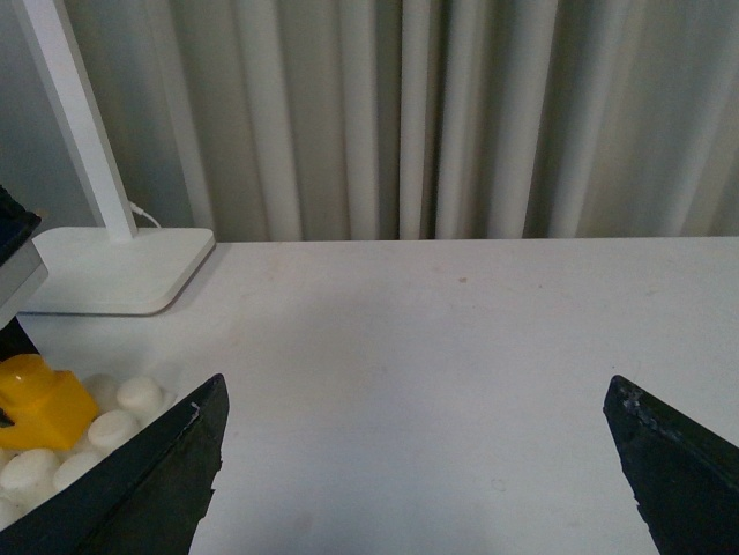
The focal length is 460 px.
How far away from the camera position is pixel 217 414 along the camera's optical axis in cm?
9.4

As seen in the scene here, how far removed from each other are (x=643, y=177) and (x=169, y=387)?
1.876ft

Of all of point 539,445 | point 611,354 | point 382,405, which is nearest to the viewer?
point 539,445

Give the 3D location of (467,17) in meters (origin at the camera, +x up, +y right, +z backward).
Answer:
(0.257, 0.094, -0.443)

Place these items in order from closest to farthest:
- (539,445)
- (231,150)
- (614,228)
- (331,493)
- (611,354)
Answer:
1. (331,493)
2. (539,445)
3. (611,354)
4. (231,150)
5. (614,228)

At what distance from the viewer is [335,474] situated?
27.5 cm

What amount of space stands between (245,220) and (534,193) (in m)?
0.369

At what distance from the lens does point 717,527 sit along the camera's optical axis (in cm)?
7.2

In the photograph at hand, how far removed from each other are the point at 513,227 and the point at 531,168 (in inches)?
2.87

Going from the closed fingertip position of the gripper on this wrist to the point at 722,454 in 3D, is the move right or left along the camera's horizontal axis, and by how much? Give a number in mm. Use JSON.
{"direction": "right", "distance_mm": 48}

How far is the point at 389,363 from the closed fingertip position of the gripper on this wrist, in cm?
26.1

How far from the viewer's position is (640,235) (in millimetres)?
594

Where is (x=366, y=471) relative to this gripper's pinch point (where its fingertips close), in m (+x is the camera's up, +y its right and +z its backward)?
(-0.091, -0.010, -0.176)

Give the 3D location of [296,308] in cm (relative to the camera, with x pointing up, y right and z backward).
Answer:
(-2.3, -6.8, -42.7)

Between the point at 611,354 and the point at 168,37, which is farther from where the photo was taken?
the point at 168,37

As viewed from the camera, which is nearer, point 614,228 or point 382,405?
point 382,405

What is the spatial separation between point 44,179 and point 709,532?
70.5 centimetres

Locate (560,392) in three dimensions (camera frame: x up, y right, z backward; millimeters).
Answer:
(-78, 136, -327)

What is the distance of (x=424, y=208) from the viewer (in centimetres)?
56.5

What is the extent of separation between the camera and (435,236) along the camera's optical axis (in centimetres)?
57.8

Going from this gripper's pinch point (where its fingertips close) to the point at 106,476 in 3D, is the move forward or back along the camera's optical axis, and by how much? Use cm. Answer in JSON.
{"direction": "back", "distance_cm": 3.2}

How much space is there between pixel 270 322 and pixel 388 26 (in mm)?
323

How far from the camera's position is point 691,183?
0.528 metres

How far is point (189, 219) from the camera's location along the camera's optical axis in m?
0.591

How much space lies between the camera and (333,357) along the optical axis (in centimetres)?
36.7

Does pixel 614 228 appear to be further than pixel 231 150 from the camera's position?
Yes
